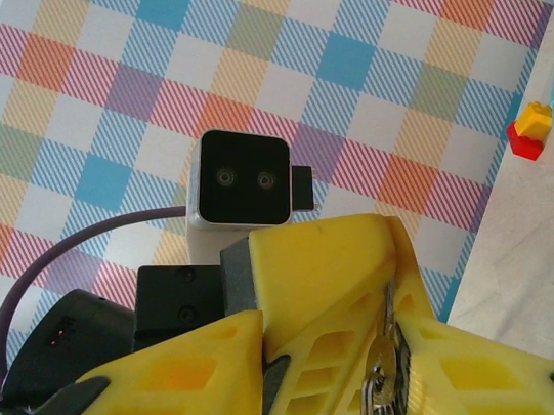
- Moving sideways at a steady speed, the key at [388, 298] would exit the picture quickest by heading which way, left or right?
= right
- If the small brassy padlock at [380, 360] were knocked straight sideways toward the farther of the photo's left and right edges, which edge would it head for, left or right?
= left
- Would turning the camera to the left make the key at [388, 298] drift toward the edge of the frame?
= yes
- With the camera turning leftward, would whatever is at the centre of the current view leave the shot later or earlier than the small brassy padlock at [380, 360]?
= later
